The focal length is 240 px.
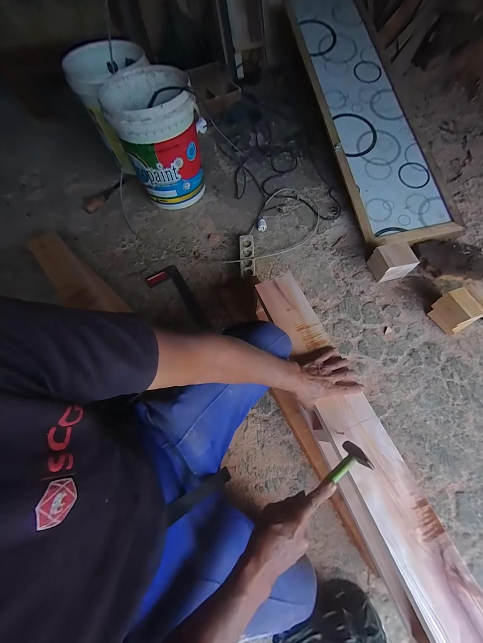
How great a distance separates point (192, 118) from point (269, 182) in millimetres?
425

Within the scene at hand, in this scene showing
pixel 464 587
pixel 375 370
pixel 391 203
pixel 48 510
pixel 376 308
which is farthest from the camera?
pixel 391 203

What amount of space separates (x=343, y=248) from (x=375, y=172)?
0.378 m

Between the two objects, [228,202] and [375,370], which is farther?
[228,202]

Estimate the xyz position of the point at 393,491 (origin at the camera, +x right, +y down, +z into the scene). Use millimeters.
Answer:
(290, 323, 449)

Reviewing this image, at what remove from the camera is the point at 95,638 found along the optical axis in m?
0.199

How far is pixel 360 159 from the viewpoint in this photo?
1.034 metres

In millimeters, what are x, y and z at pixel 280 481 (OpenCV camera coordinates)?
(106, 435, 641)

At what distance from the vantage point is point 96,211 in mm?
1037

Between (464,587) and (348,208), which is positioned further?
(348,208)

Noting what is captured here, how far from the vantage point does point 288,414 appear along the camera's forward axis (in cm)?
65.9

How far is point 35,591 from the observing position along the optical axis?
15.4cm

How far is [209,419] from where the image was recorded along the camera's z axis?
439 mm

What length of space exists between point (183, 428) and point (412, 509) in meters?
0.451

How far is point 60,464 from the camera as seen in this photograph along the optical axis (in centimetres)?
18.0

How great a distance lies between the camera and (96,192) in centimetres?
111.6

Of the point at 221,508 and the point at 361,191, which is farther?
the point at 361,191

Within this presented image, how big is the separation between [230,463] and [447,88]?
2256 mm

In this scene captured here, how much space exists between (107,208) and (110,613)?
1.222 meters

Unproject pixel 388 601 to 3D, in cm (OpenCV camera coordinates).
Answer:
(33.8, 64.3, 54.0)

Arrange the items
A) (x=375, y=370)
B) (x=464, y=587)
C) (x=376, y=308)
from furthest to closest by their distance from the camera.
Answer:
(x=376, y=308) → (x=375, y=370) → (x=464, y=587)

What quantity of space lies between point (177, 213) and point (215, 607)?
1.144m

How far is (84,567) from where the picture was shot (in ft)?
0.641
